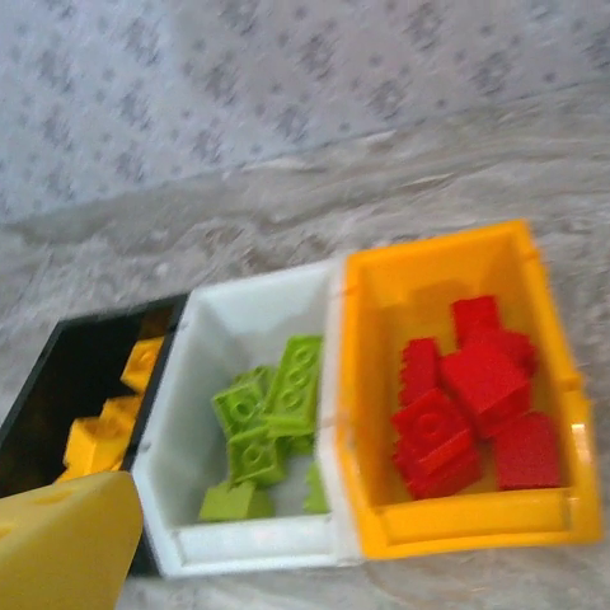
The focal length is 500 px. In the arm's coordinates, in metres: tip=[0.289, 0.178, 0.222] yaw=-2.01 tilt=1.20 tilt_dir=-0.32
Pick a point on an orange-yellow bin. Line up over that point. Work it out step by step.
Orange-yellow bin: at (479, 521)
Spot straight below the gripper: below the picture
Error right in the picture ≈ -0.004 m
Error up in the picture ≈ 0.048 m
Picture right, in the arm's axes = (cos(yaw), sin(yaw)) = (cos(-2.01), sin(-2.01)) = (-0.425, -0.905)
Picture up, in the arm's axes = (-sin(yaw), cos(yaw)) = (0.905, -0.425)
Move = error right × picture right + error up × picture up = -0.004 × (-0.425, -0.905) + 0.048 × (0.905, -0.425) = (0.045, -0.017) m
New position = tip + move = (0.289, 0.178) + (0.045, -0.017) = (0.334, 0.161) m
Distance to move = √(0.045² + (-0.017)²) = 0.048 m
Lined up to begin with (within 0.02 m)? 0.048 ≥ 0.02, so no
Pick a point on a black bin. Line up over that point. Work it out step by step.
Black bin: at (60, 369)
Spot straight below the gripper: below the picture
Error right in the picture ≈ -0.297 m
Error up in the picture ≈ 0.184 m
Picture right, in the arm's axes = (cos(yaw), sin(yaw)) = (cos(-2.01), sin(-2.01)) = (-0.425, -0.905)
Picture up, in the arm's axes = (-sin(yaw), cos(yaw)) = (0.905, -0.425)
Move = error right × picture right + error up × picture up = -0.297 × (-0.425, -0.905) + 0.184 × (0.905, -0.425) = (0.293, 0.191) m
New position = tip + move = (0.289, 0.178) + (0.293, 0.191) = (0.582, 0.369) m
Distance to move = √(0.293² + 0.191²) = 0.350 m
Lined up to begin with (within 0.02 m)? 0.350 ≥ 0.02, so no
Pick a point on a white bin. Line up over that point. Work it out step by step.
White bin: at (226, 324)
Spot straight below the gripper: below the picture
Error right in the picture ≈ -0.172 m
Error up in the picture ≈ 0.211 m
Picture right, in the arm's axes = (cos(yaw), sin(yaw)) = (cos(-2.01), sin(-2.01)) = (-0.425, -0.905)
Picture up, in the arm's axes = (-sin(yaw), cos(yaw)) = (0.905, -0.425)
Move = error right × picture right + error up × picture up = -0.172 × (-0.425, -0.905) + 0.211 × (0.905, -0.425) = (0.264, 0.066) m
New position = tip + move = (0.289, 0.178) + (0.264, 0.066) = (0.553, 0.244) m
Distance to move = √(0.264² + 0.066²) = 0.272 m
Lined up to begin with (within 0.02 m)? 0.272 ≥ 0.02, so no
